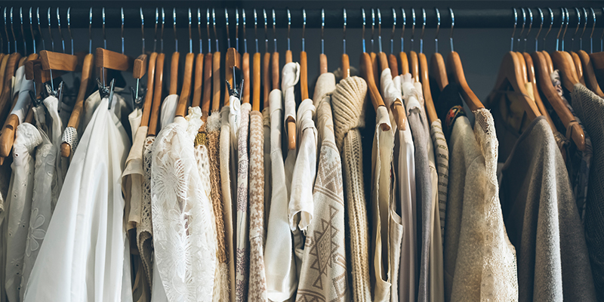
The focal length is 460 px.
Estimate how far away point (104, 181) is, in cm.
58.5
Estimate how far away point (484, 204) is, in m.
0.558
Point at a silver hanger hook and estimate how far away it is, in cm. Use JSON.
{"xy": [69, 29], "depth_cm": 71.4}
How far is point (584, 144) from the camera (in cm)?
60.6
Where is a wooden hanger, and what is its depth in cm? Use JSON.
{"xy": [557, 100], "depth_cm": 66.3}
